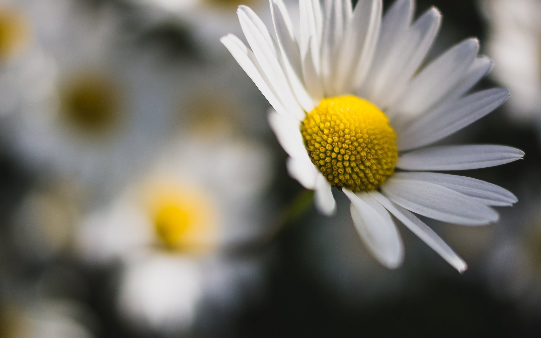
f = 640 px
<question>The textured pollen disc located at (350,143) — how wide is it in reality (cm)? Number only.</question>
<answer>1.4</answer>
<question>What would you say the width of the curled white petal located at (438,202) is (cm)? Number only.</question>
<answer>0.4</answer>
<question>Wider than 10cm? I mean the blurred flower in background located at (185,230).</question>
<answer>No.</answer>
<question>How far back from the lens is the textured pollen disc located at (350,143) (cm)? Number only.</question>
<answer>9.1</answer>
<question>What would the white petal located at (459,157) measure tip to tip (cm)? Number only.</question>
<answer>1.8</answer>
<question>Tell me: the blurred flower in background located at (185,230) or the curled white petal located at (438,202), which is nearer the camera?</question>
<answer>curled white petal</answer>
